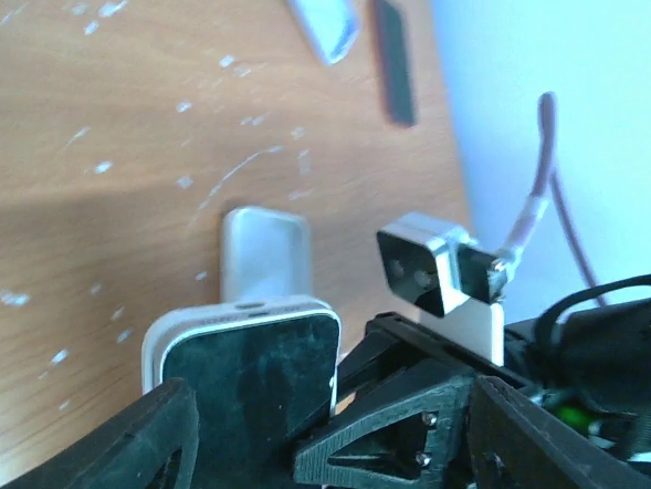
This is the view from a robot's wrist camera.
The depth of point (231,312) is 15.1 centimetres.
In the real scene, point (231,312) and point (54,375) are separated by 9.7 centimetres, point to point.
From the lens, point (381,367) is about 21.4 centimetres away.
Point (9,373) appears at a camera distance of 17.2 centimetres.
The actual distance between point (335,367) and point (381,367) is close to 4.4 centimetres.
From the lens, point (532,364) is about 23.3 centimetres away.
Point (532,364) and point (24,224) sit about 25.7 centimetres from each other.
